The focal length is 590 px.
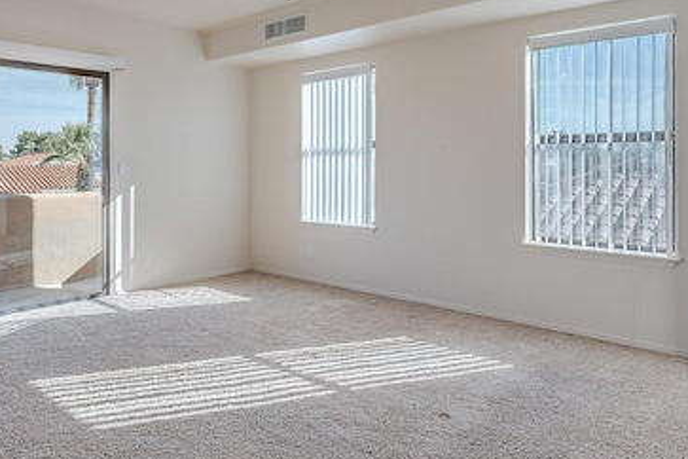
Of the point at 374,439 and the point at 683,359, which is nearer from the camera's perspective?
the point at 374,439

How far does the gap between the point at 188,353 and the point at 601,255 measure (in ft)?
9.58

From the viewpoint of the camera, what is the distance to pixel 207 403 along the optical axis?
3.08m

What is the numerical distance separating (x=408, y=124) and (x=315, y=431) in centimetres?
321

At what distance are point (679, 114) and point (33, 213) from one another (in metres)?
4.93

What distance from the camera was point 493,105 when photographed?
4.80 m

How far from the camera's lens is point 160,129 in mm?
5751

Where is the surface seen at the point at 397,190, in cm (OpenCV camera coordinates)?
(47, -38, 550)

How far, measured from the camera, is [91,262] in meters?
5.39

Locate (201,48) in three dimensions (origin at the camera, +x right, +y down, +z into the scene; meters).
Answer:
(-1.53, -1.95, 6.03)

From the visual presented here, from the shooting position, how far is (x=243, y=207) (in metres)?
6.77

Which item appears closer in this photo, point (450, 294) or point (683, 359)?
point (683, 359)

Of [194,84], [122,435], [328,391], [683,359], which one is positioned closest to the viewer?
[122,435]

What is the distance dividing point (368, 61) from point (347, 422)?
3.63 meters

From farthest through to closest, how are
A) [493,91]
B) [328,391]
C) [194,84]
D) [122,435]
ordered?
[194,84] > [493,91] > [328,391] > [122,435]

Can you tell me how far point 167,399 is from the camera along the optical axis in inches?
122

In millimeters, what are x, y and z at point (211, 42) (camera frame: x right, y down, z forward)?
(-1423, -1999, 6011)

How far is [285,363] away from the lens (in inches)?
147

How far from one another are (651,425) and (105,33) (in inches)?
198

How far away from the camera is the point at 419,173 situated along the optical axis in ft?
17.4

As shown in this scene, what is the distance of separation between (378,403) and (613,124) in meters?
2.60

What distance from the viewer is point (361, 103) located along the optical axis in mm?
5703

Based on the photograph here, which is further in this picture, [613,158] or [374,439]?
[613,158]
